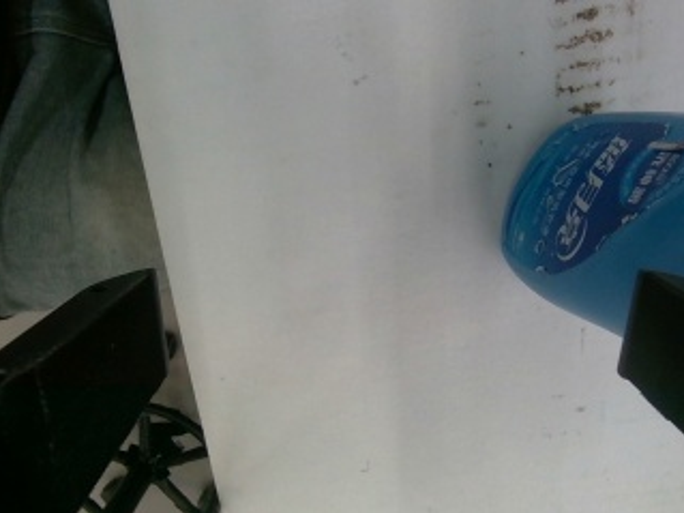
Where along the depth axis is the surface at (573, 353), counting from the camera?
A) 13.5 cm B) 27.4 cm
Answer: B)
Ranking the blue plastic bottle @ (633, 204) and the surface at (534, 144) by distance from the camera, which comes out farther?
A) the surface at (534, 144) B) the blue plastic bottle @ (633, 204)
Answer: A)
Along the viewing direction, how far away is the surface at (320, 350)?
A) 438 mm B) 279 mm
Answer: B)
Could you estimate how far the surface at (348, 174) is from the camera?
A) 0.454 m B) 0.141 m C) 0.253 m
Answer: C)
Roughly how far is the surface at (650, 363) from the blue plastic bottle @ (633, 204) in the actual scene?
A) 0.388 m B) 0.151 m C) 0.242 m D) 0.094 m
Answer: D)
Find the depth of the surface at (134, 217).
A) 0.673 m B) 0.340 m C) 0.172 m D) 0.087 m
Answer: B)
